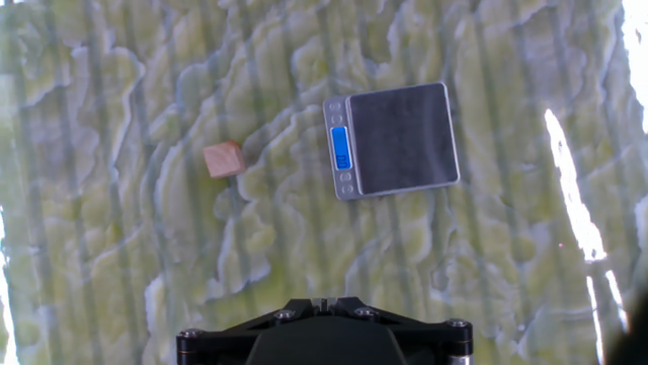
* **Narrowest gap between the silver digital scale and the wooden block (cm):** 8.6
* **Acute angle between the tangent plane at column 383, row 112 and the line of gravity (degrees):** 88
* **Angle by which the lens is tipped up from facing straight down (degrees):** 2
